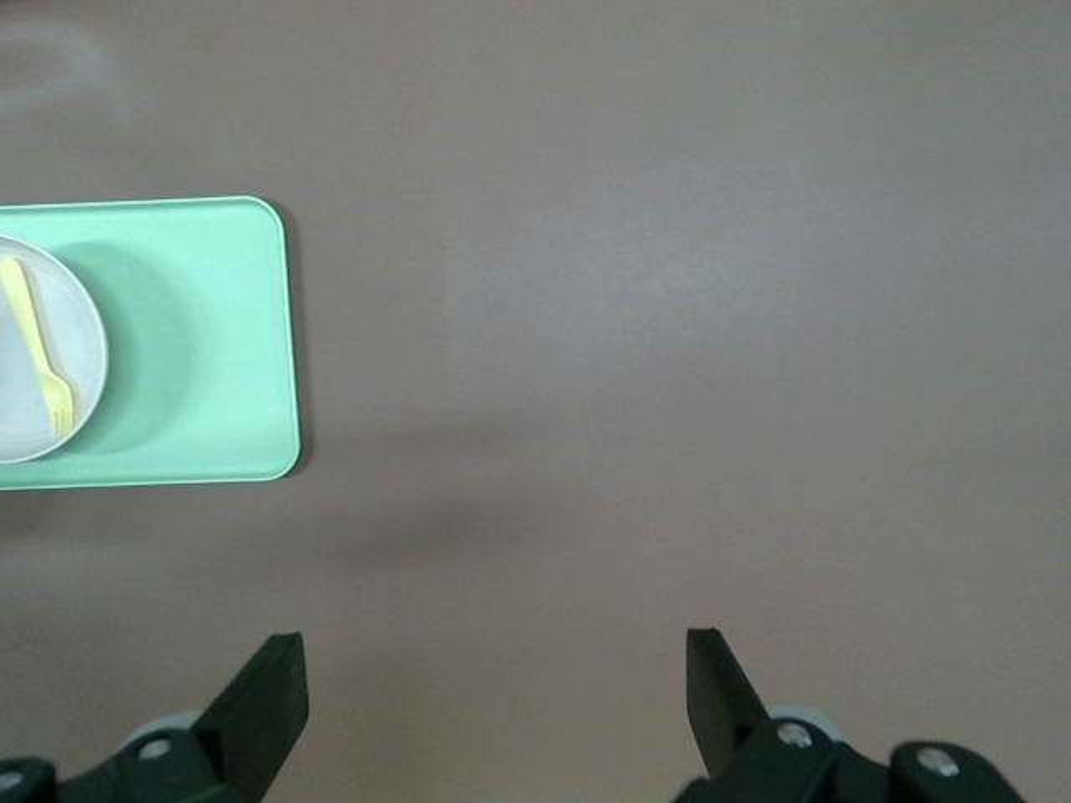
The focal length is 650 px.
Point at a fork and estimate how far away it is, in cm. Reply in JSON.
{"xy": [57, 393], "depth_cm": 60.9}
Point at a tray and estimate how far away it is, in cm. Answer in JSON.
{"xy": [184, 276], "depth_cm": 60.5}
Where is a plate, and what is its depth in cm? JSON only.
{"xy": [69, 318], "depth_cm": 60.5}
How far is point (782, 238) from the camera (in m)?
0.601
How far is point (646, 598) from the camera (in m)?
0.637
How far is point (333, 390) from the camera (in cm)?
61.9
